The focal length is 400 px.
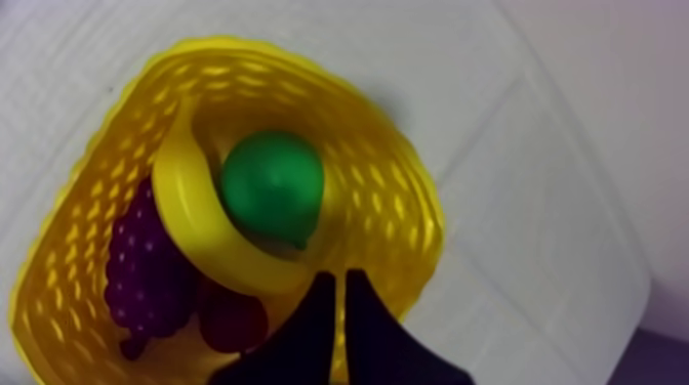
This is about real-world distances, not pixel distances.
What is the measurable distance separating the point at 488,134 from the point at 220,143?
0.23m

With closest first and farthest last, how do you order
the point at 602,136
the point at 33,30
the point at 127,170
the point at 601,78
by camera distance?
1. the point at 127,170
2. the point at 33,30
3. the point at 601,78
4. the point at 602,136

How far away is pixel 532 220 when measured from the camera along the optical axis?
0.36m

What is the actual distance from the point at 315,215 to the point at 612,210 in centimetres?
38.3

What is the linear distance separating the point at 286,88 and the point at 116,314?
15.2 cm

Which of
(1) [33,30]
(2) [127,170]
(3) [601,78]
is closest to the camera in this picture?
(2) [127,170]

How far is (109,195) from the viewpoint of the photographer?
17.0 cm

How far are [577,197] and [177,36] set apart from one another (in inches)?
16.12

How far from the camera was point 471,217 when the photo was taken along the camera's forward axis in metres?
0.33

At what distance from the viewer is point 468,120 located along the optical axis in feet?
1.07

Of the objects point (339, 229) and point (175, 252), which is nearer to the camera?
point (175, 252)

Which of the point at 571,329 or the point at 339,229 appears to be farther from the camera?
the point at 571,329

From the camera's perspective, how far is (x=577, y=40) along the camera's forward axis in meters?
0.32

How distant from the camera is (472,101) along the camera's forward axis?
32.6 centimetres

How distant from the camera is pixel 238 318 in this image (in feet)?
0.73

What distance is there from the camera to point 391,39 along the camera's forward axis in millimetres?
295

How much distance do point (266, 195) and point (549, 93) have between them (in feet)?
1.00

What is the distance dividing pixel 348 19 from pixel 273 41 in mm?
60

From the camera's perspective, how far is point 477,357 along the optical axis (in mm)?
350

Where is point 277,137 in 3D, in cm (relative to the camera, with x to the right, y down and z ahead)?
(-4.3, -3.1, 21.6)

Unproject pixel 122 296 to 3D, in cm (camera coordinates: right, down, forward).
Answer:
(-12.6, 5.5, 18.4)

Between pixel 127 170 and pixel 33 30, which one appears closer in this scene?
pixel 127 170

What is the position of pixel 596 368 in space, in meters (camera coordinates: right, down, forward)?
(0.332, 0.241, 0.439)
